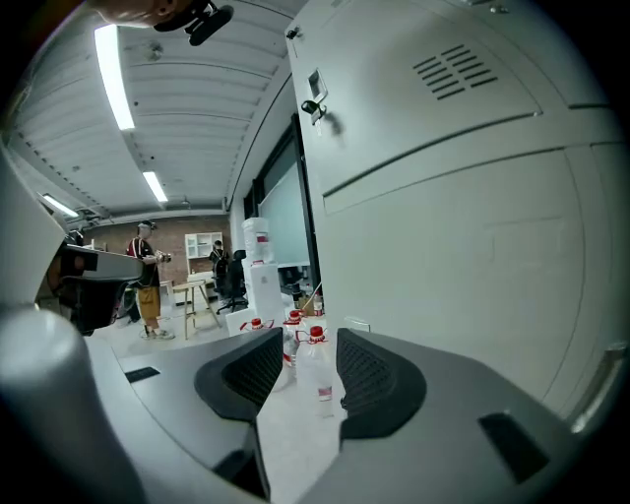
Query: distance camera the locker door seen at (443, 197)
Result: Roughly 9.2 centimetres.
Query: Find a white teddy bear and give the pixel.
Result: I can't see the white teddy bear here.
